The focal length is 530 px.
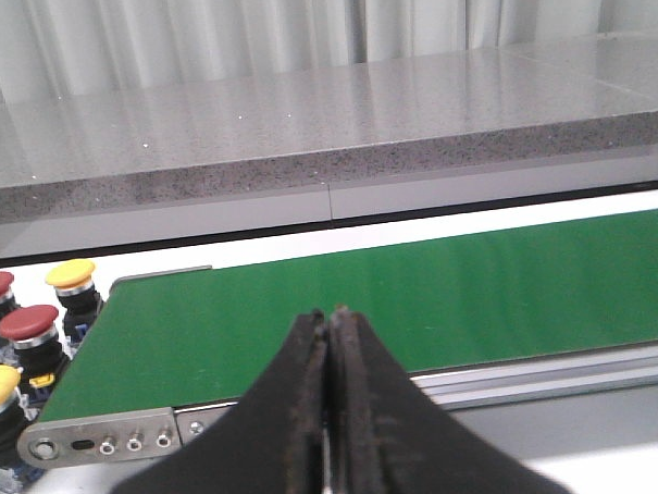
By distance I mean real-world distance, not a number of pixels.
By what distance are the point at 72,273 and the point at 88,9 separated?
2.938 ft

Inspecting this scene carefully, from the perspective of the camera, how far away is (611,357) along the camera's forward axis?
0.28m

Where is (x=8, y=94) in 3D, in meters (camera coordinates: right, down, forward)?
(-0.689, -0.329, 1.143)

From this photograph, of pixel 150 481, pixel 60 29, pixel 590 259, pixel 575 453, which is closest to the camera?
pixel 150 481

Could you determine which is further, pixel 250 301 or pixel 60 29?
pixel 60 29

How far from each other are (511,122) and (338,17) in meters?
0.65

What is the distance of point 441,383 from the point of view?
0.28 m

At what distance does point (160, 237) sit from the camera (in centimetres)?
62.6

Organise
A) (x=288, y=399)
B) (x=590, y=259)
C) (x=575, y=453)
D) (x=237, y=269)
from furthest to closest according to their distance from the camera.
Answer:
(x=237, y=269), (x=590, y=259), (x=575, y=453), (x=288, y=399)

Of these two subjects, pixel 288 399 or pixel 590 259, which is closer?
pixel 288 399

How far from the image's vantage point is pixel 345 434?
0.276 ft

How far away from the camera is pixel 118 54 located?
1.14 meters

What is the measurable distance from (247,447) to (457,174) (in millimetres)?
565

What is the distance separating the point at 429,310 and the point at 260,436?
271 mm

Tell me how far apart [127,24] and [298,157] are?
0.73m

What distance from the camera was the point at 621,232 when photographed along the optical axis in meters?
0.39

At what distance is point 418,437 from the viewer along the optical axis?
7.1 cm

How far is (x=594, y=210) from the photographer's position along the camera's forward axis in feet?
1.92

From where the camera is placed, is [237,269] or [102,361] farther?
[237,269]

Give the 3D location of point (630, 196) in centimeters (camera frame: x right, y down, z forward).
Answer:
(34.0, -5.7, 60.6)

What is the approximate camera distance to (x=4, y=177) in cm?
61.2

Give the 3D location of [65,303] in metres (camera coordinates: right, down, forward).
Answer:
(-0.210, 0.044, 0.431)

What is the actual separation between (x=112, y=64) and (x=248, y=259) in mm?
813
